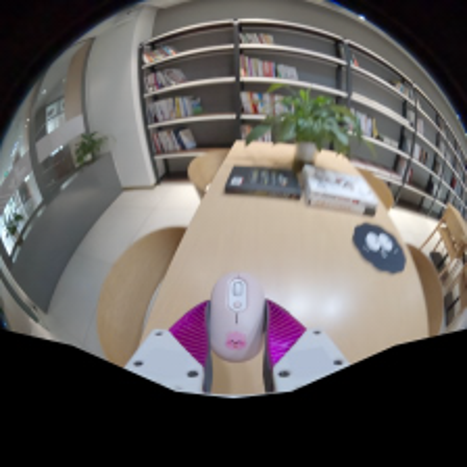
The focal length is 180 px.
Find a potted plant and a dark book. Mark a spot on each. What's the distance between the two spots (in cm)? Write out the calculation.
Potted plant: pixel (317, 124), depth ≈ 48.5 cm
Dark book: pixel (242, 180), depth ≈ 60.0 cm
Gap across the image ≈ 31.6 cm
Depth gap = 60.0 − 48.5 = 11.5 cm
Straight-line distance = √(gap across the image² + depth gap²) = √(31.6² + 11.5²) = 33.6 cm
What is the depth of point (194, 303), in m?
0.327
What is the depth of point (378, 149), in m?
1.615
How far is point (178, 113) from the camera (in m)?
1.657
